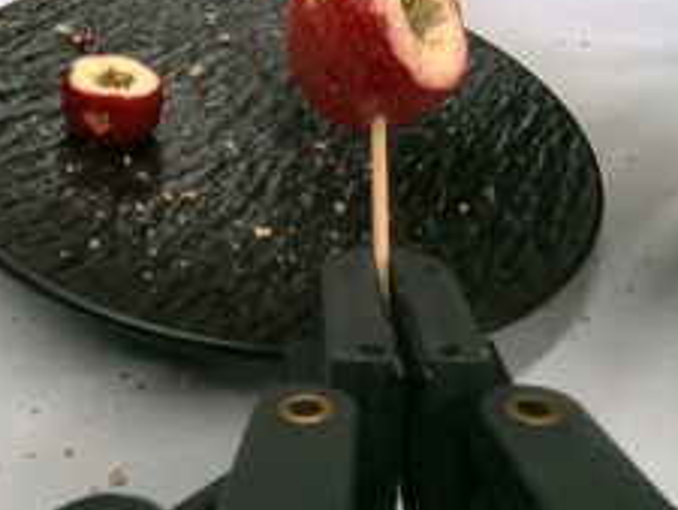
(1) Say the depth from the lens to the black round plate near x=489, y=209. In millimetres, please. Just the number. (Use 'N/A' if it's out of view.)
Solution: 202
